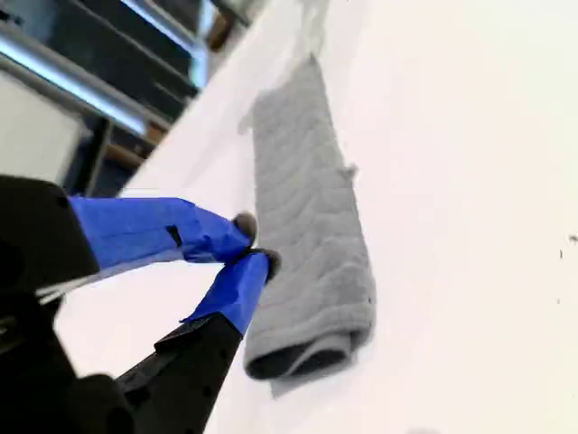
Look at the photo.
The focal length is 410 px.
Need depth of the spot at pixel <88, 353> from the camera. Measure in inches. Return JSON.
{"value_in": 21}

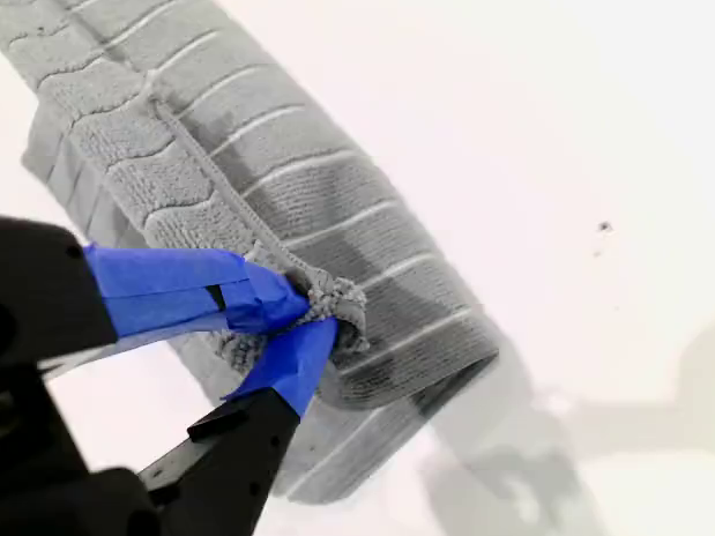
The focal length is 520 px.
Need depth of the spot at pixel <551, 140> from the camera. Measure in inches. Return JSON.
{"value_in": 7}

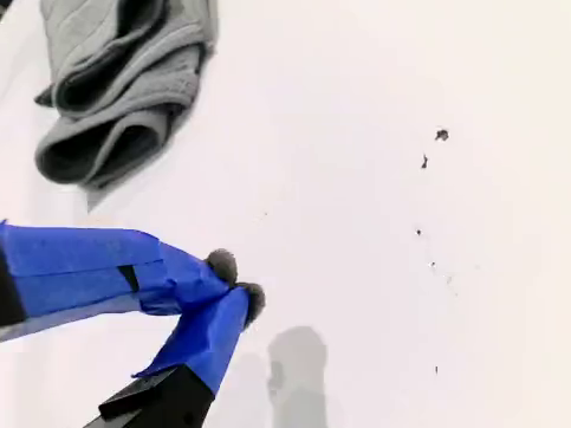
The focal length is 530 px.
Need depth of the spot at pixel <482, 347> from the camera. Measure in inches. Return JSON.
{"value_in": 5}

